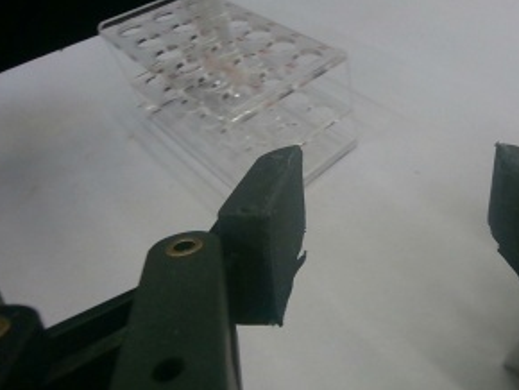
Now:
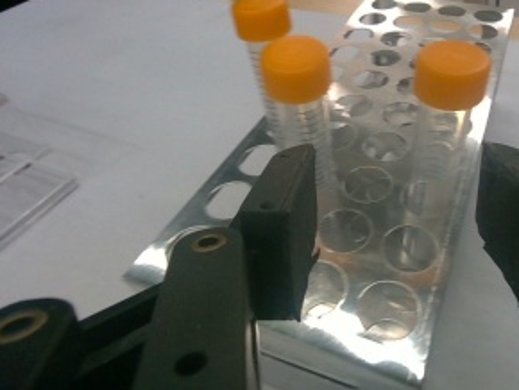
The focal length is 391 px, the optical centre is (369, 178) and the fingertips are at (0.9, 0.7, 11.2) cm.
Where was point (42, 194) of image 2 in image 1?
[328, 149]
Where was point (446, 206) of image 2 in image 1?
out of view
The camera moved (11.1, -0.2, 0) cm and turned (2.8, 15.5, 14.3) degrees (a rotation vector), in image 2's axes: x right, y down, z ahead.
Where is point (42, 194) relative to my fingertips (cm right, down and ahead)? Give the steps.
In image 1: (328, 149)
Lens distortion: small
Without the rotation = (328, 149) rotated by (-2.8, -15.5, -14.3) degrees = (212, 192)
Disparity in x = 212 - 42 = 170 px
Pixels from centre = 212 - 369 = -157 px
Depth = (focal length × move right - pixels from centre × move ahead) / disparity = (391 × 11.1 - (-157) × 0) / 170 = (4340.1 - 0) / 170 = 4340.1 / 170 = 25.5 cm
Right of the camera ≈ -21.7 cm
Down from the camera ≈ 1.0 cm
Offset = (right, down, depth) - fingertips = (-21.7, 1.0, 25.5) - (0.9, 0.7, 11.2) = (-22.6, 0.3, 14.3) cm
Between the fingers? no
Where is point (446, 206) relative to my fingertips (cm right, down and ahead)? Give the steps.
In image 1: out of view, so can't triangulate
Depth ≈ 14.3 cm
Right of the camera = (x - centre x) × depth / focal length = (446 - 369) × 14.3 / 391 = 2.8 cm
Down from the camera = (y - centre y) × depth / focal length = (206 - 178) × 14.3 / 391 = 1.0 cm
Offset = (right, down, depth) - fingertips = (2.8, 1.0, 14.3) - (0.9, 0.7, 11.2) = (1.9, 0.3, 3.1) cm
Between the fingers? no
